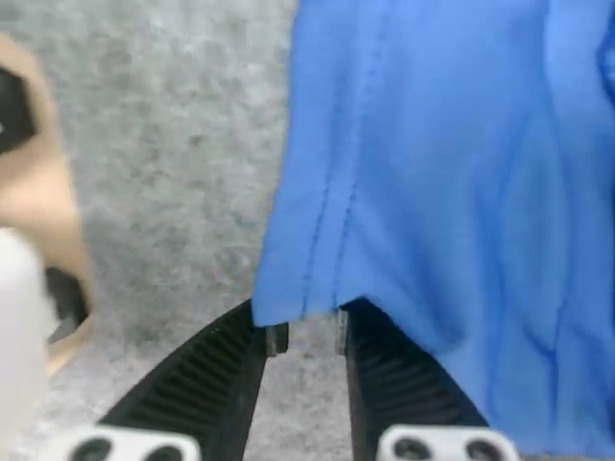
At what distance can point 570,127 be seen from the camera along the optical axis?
9.9 centimetres

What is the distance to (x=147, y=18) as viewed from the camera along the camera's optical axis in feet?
0.296

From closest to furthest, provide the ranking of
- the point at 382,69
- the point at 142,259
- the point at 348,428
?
the point at 382,69 < the point at 142,259 < the point at 348,428

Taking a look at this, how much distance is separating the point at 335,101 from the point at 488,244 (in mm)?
50

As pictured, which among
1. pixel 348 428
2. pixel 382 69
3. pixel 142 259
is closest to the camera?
pixel 382 69

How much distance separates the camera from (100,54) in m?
0.093

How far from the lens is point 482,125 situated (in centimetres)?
9.7

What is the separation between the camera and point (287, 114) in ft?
0.320

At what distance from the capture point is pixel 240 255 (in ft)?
0.373

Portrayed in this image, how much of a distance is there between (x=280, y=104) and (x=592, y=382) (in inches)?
4.41

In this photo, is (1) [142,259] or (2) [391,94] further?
(1) [142,259]

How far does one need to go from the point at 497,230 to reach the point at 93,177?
0.098 metres

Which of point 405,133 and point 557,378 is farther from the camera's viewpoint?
point 557,378

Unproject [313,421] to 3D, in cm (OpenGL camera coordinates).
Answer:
(-0.1, -6.1, -14.0)

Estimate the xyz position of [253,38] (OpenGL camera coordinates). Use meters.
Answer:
(-0.013, 0.040, -0.091)

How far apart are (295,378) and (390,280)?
46 mm

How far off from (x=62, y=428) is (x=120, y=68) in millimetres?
120

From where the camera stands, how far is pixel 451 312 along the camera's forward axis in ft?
0.361

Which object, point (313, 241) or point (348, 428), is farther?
point (348, 428)

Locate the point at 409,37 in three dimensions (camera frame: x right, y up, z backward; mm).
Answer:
(19, 40, -91)

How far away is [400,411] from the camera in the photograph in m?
0.084

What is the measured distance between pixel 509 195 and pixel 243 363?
0.240 feet

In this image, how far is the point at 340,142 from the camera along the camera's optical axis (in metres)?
0.098
